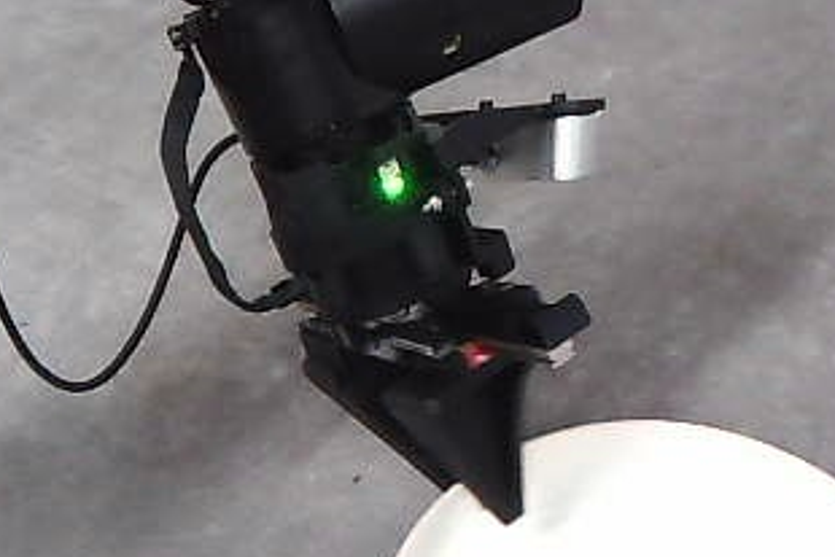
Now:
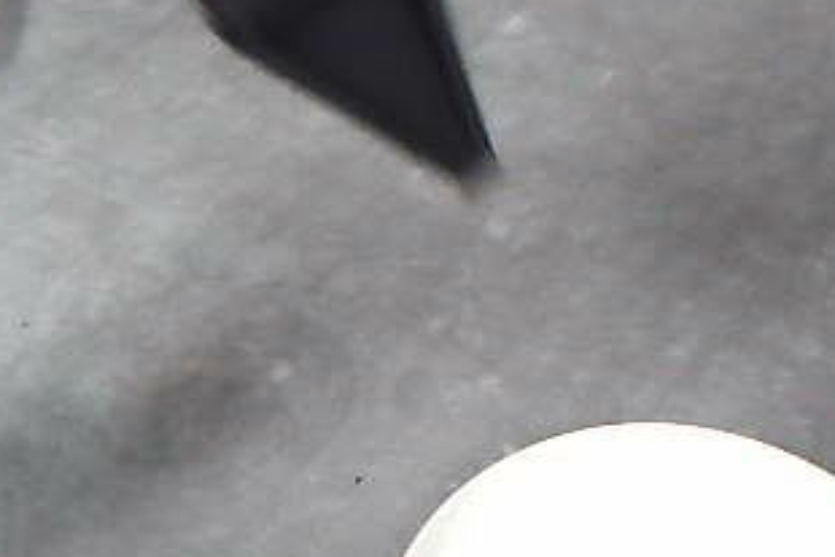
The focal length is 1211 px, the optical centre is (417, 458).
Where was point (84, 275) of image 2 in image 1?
[83, 274]
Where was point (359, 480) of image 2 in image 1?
[357, 479]
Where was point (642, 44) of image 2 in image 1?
[641, 43]
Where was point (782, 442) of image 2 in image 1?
[781, 442]
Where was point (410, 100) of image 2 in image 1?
moved
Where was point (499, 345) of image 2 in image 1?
hidden
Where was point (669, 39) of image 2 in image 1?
[668, 37]
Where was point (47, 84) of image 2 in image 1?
[46, 83]
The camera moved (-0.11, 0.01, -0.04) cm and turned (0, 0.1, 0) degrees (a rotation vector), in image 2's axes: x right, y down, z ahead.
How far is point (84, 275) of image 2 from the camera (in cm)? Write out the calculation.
Match in image 1: (83, 274)
Lens distortion: small
With the camera's turn undone = (83, 274) rotated by (0, -0.1, 0) degrees = (81, 274)
Shift in x = 81 - 84 = -3 px, too small to triangulate
Estimated depth ≈ 64.3 cm
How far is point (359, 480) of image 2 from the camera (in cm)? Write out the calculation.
Match in image 1: (357, 479)
Lens distortion: small
With the camera's turn undone = (357, 479) rotated by (0, -0.1, 0) degrees = (355, 479)
Shift in x = 355 - 359 = -4 px, too small to triangulate
Estimated depth ≈ 52.9 cm
